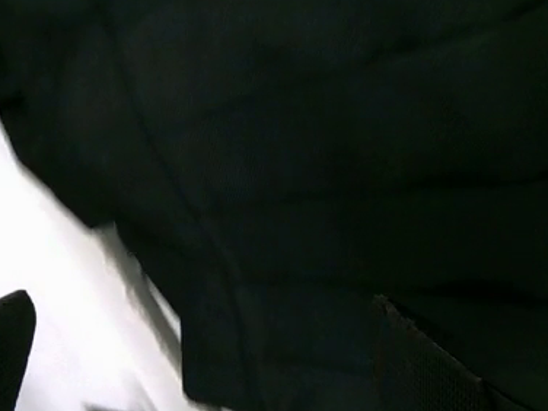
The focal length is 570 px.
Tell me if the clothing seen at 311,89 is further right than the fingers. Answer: Yes.
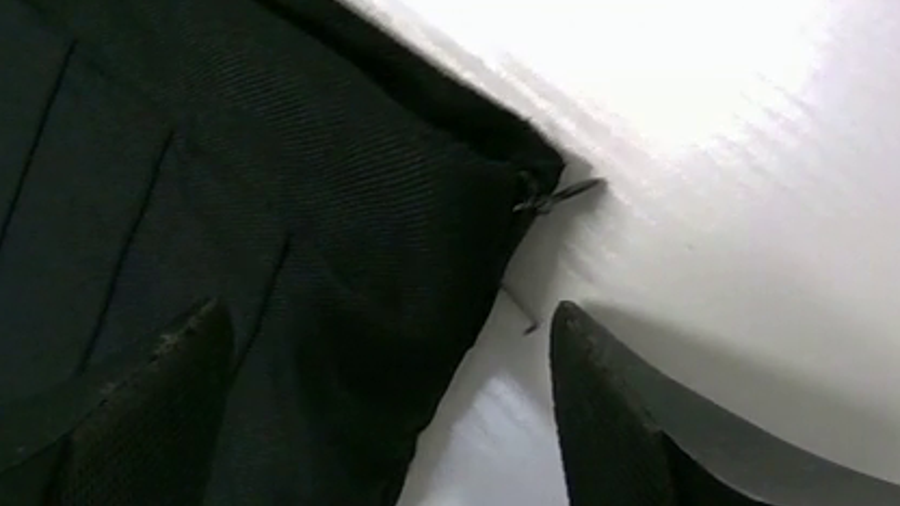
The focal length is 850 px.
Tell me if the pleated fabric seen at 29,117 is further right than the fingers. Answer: No.
